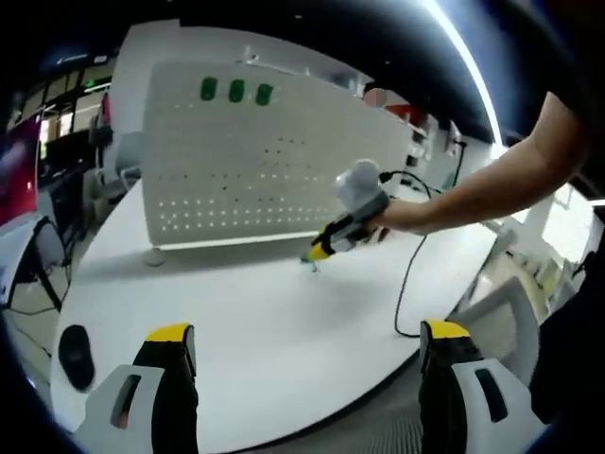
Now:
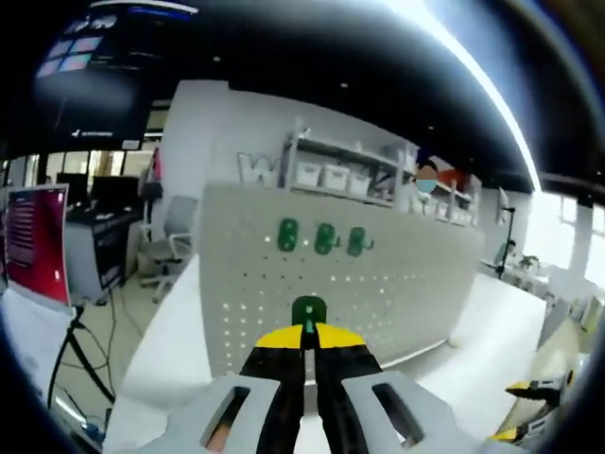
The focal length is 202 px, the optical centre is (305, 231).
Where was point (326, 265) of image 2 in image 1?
[237, 110]
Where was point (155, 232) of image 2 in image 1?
[107, 175]
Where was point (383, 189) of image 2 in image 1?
hidden
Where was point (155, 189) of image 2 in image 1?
[105, 133]
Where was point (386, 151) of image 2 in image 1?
[337, 79]
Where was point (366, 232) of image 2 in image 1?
[273, 89]
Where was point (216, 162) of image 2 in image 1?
hidden
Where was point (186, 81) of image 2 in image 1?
[137, 25]
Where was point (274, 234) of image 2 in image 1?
[198, 88]
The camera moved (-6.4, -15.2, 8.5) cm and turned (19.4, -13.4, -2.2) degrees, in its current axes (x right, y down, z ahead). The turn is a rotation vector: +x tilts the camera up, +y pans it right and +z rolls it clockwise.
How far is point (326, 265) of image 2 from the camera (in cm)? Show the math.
In image 1: (237, 110)
Lens distortion: too large to triangulate
Estimated depth ≈ 28.7 cm
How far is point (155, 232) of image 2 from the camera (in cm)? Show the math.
In image 1: (107, 175)
Lens distortion: too large to triangulate
Estimated depth ≈ 207.3 cm
